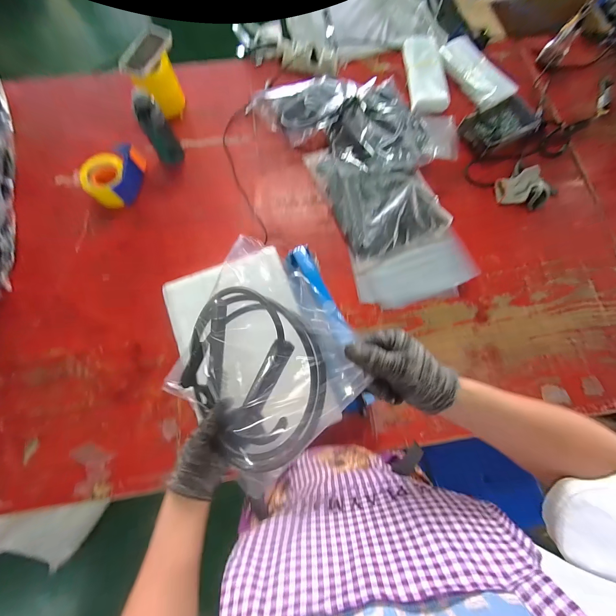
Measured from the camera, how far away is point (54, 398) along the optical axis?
24.89 inches

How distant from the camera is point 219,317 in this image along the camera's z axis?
375mm

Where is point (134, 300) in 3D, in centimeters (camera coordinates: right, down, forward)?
(-44.8, -1.8, 70.1)

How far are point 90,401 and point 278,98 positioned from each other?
92.3cm

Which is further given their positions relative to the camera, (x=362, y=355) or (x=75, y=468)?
(x=75, y=468)

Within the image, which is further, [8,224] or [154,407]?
[8,224]

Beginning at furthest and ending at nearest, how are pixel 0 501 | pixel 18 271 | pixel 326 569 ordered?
pixel 18 271, pixel 0 501, pixel 326 569

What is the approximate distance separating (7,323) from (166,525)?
26.31 inches

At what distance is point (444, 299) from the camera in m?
0.703

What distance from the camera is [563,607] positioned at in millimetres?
171

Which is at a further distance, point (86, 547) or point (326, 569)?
point (86, 547)

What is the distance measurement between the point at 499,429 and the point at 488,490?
69.3cm

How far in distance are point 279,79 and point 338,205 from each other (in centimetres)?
52.2

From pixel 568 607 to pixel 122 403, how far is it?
2.426 ft

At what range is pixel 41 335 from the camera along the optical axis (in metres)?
0.653

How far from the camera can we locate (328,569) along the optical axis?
229 mm

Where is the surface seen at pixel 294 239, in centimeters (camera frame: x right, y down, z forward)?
(-3.6, -18.5, 73.5)

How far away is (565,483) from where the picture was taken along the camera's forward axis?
0.269 metres

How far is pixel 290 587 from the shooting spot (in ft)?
0.719

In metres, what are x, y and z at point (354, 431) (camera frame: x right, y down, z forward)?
(0.105, 0.278, 0.610)

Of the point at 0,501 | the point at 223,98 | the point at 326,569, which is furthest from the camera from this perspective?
the point at 223,98

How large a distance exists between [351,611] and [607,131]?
1.360 m

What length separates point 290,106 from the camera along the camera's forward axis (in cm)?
78.3
